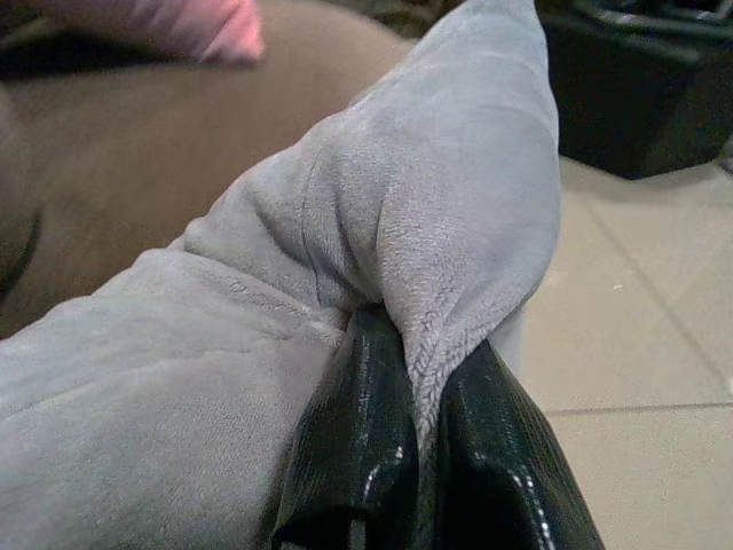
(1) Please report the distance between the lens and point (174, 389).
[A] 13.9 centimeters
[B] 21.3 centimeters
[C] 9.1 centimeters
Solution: [C] 9.1 centimeters
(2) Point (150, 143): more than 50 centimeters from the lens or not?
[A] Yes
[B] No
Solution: [B] No
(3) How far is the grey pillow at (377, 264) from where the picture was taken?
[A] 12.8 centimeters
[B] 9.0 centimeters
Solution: [B] 9.0 centimeters
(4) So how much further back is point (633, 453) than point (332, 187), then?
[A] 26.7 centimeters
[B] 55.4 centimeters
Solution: [B] 55.4 centimeters
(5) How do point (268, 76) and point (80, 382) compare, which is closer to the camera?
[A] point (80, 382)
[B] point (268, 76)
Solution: [A] point (80, 382)
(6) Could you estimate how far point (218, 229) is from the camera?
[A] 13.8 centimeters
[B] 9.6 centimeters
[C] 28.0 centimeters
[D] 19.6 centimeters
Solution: [A] 13.8 centimeters
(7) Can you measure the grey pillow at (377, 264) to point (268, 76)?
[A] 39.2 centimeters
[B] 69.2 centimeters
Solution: [A] 39.2 centimeters
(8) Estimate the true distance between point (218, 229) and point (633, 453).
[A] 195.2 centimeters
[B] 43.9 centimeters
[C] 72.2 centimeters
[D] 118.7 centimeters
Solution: [C] 72.2 centimeters
